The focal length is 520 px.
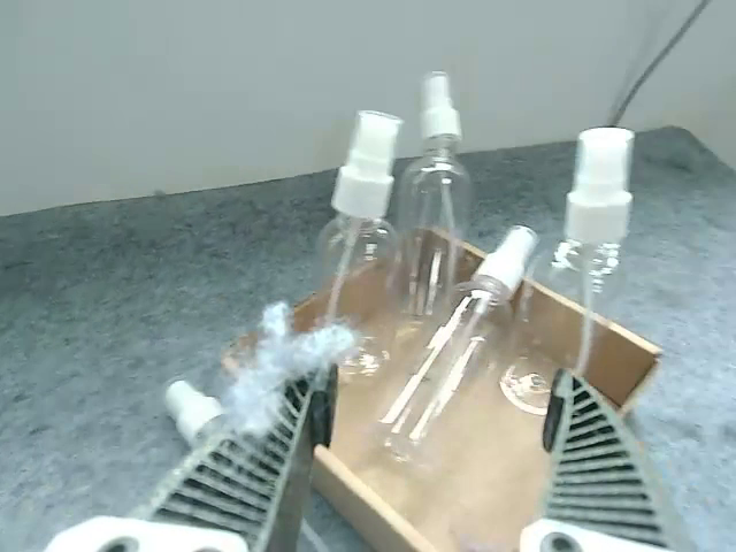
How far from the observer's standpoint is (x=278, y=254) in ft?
1.23

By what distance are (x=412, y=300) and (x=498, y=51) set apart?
0.825ft

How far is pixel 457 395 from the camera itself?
0.28m

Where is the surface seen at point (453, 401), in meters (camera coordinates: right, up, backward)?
(0.039, -0.068, -0.279)

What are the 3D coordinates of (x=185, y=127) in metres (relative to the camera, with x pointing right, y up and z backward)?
(-0.152, 0.116, -0.405)

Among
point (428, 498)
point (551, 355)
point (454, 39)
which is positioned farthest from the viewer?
point (454, 39)

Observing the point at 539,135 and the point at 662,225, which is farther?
the point at 539,135

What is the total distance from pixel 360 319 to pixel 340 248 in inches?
3.61

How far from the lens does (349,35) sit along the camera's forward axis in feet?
1.30

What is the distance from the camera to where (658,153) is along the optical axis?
492 millimetres

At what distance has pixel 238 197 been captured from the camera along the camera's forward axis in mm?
430

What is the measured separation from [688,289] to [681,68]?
0.27 m

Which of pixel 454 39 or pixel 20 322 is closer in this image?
pixel 20 322

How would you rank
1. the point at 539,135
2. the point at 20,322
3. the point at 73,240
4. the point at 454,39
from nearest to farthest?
the point at 20,322
the point at 73,240
the point at 454,39
the point at 539,135

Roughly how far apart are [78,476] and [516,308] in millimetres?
235

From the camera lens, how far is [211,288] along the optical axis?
349 mm

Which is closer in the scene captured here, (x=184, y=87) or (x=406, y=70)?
(x=184, y=87)

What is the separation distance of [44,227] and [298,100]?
0.22 m

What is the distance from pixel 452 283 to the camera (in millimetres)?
292

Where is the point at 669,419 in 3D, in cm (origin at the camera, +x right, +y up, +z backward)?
(15.2, -7.5, -27.4)

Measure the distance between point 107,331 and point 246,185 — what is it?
17.6cm

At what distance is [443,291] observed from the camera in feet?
0.96

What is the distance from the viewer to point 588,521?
0.266 ft
